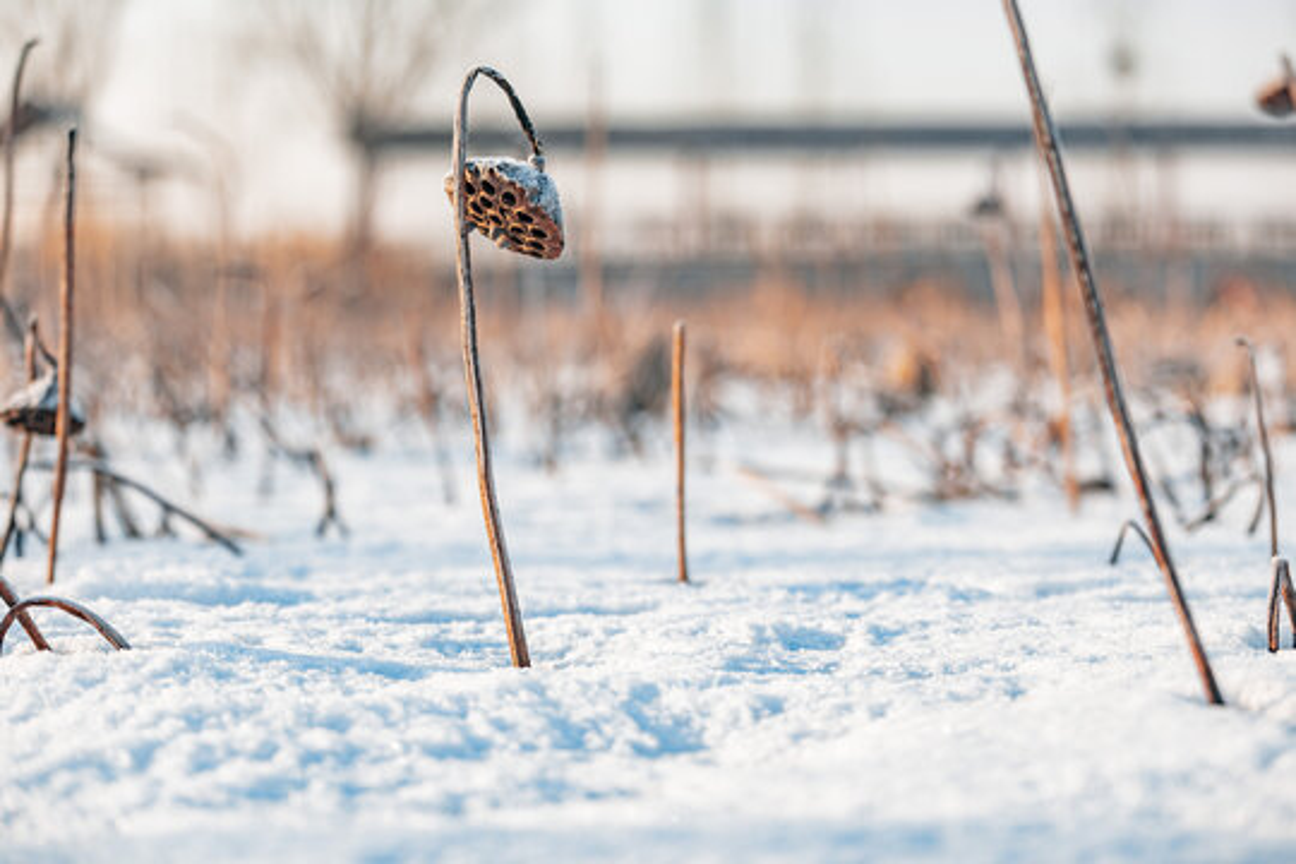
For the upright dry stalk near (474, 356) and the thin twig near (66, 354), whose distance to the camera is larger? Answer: the thin twig
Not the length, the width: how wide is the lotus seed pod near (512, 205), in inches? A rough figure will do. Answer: 3 inches
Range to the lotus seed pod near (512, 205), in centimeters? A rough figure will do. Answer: 126 centimeters
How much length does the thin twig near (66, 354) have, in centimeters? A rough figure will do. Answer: 38 centimeters
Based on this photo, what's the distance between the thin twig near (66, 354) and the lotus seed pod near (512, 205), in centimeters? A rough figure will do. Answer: 47 centimeters
